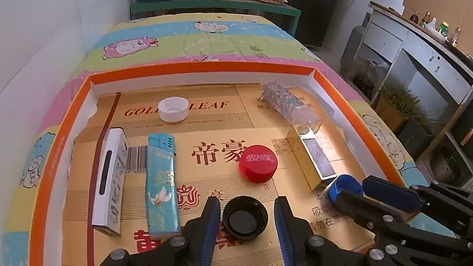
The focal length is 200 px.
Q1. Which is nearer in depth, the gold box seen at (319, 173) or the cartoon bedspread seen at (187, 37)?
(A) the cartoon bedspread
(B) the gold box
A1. (B)

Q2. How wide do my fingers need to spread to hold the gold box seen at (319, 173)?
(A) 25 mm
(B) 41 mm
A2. (A)

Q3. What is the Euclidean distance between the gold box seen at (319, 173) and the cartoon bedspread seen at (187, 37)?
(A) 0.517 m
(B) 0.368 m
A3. (B)

